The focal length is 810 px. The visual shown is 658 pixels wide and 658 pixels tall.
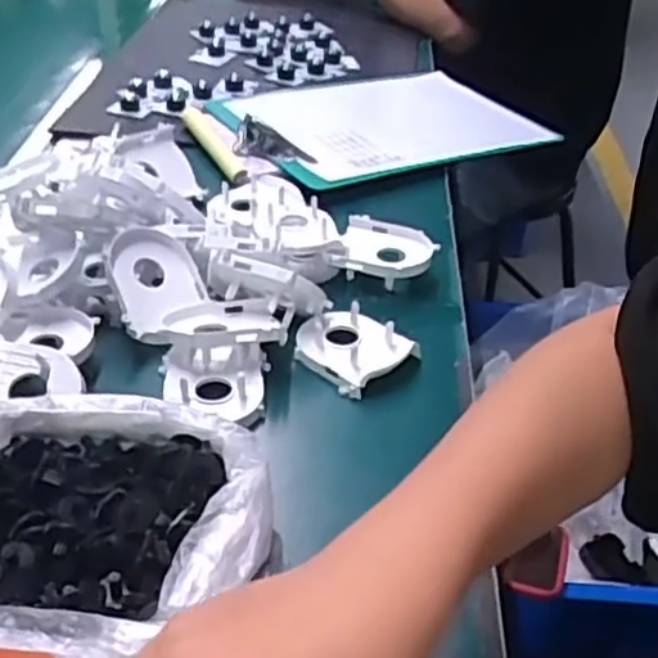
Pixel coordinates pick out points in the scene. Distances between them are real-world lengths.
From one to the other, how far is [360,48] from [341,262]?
532 millimetres

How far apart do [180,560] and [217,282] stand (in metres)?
0.284

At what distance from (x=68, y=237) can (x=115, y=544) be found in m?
0.281

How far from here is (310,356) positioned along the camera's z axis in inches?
22.48

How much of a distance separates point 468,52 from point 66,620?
1.033 metres

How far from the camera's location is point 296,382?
56.1 centimetres

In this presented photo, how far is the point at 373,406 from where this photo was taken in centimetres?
54.0

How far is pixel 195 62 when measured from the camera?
3.304ft

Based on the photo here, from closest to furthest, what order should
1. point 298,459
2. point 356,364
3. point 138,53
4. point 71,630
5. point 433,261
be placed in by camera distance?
point 71,630, point 298,459, point 356,364, point 433,261, point 138,53

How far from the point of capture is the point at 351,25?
112.5 cm

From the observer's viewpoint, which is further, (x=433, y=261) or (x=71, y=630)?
(x=433, y=261)

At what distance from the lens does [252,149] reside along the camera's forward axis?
31.52 inches

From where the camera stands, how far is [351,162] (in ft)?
2.604

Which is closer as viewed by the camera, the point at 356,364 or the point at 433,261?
the point at 356,364

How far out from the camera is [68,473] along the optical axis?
1.343 ft

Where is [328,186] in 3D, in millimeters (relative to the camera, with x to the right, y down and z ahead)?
(0, -124, 753)

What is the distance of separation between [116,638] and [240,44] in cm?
86.1

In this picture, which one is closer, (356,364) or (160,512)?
(160,512)

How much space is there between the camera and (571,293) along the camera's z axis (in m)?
0.906

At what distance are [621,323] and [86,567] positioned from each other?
273mm

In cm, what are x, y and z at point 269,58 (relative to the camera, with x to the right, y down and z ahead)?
(-7.0, -31.4, 101.4)

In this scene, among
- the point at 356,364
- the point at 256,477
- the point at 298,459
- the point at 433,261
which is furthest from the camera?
the point at 433,261

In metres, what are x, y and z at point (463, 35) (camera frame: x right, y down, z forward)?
(0.180, -0.384, 1.142)
